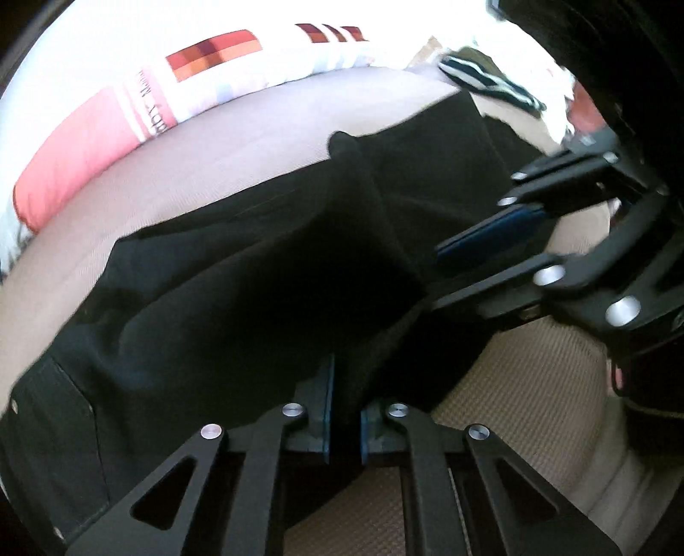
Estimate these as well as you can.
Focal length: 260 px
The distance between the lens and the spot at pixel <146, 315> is 11.9 cm.
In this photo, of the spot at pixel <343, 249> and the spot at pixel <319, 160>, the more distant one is the spot at pixel <319, 160>.
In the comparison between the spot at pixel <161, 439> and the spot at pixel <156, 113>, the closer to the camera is the spot at pixel <161, 439>.
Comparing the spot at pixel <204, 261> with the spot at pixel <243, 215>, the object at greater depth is the spot at pixel <243, 215>.
